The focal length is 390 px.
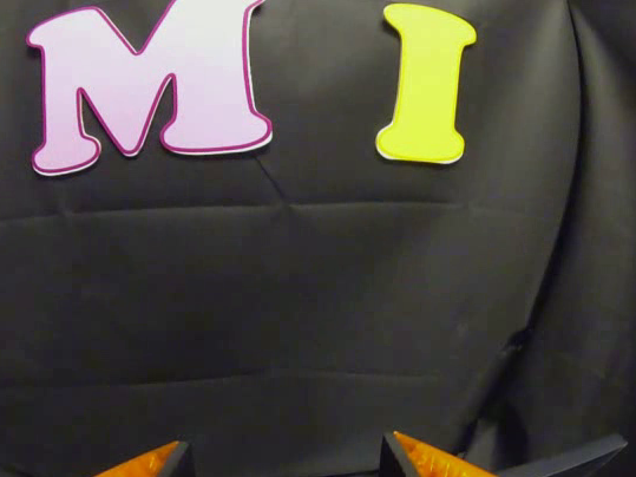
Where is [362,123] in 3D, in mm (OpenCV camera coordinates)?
(67, -197, 548)

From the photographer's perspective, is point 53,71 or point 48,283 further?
point 48,283

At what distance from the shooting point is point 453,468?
10.3 cm

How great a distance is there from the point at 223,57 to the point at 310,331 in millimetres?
514

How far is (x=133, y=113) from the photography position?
0.472 meters

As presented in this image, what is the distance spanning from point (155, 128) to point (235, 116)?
0.368 ft

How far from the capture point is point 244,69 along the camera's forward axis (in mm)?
486

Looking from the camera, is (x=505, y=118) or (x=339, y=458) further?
(x=339, y=458)

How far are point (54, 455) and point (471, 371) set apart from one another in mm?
991

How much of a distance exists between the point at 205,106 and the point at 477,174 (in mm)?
441

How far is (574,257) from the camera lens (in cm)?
63.9

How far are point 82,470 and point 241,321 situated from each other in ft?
2.069

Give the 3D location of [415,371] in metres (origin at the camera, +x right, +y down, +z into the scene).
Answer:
(0.202, 0.298, 0.716)

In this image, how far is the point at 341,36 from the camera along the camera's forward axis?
1.626 feet

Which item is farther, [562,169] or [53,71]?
[562,169]

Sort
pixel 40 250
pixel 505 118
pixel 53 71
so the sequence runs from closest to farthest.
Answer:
pixel 53 71 → pixel 40 250 → pixel 505 118

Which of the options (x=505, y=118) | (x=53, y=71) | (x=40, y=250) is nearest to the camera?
(x=53, y=71)

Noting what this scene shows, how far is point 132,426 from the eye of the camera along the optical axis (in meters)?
0.617

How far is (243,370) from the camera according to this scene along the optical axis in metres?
0.631

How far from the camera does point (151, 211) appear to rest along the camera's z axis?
0.522 meters

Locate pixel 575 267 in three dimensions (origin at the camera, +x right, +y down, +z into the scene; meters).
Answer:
(0.505, 0.040, 0.636)

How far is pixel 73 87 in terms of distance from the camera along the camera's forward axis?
43.4cm

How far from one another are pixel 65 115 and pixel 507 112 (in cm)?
69.5
